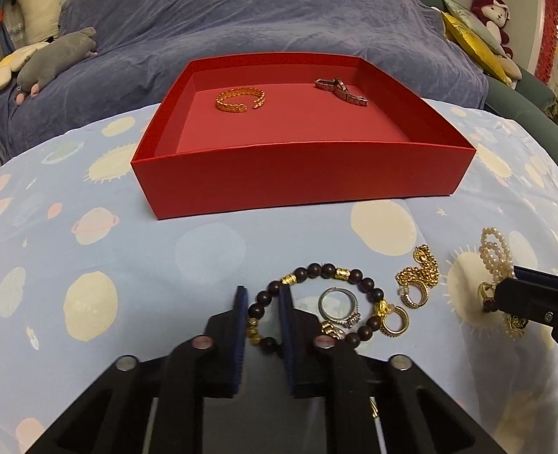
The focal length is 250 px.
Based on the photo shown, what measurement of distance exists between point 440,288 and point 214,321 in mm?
133

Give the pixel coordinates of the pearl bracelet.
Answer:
(495, 250)

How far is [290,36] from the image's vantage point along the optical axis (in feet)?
2.06

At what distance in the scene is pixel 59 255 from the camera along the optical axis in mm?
133

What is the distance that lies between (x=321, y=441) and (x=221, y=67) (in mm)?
379

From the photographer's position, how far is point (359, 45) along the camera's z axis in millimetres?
657

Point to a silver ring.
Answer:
[339, 305]

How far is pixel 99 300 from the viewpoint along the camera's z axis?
0.12 m

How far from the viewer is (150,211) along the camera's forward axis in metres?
0.16

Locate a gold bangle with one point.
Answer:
(241, 98)

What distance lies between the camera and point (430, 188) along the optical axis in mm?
172

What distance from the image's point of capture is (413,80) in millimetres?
709

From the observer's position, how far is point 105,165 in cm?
19.9

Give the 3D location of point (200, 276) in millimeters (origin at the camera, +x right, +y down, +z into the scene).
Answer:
(-43, 27, 133)

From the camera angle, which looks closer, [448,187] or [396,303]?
[396,303]

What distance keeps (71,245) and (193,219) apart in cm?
10.2

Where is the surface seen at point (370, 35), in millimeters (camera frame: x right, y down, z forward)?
(369, -749, 728)

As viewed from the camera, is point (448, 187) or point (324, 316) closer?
point (324, 316)

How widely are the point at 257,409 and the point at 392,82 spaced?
32.0 centimetres

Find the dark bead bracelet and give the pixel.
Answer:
(328, 271)

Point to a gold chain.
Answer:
(420, 270)

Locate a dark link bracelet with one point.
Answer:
[341,91]

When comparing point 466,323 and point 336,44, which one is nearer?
point 466,323
